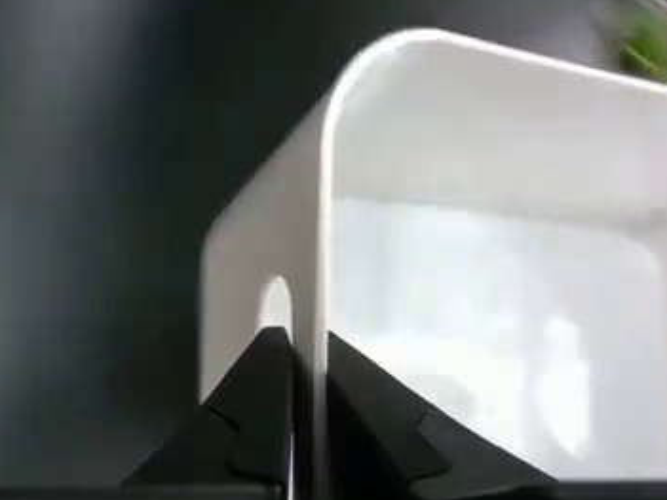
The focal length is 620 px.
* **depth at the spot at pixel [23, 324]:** 330 mm
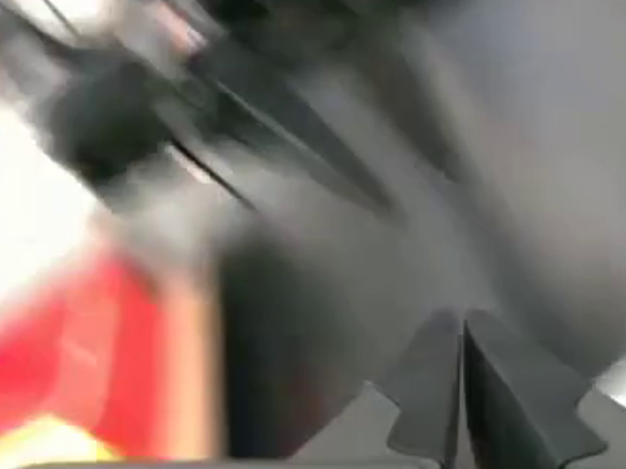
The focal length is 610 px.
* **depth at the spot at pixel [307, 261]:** 473 mm
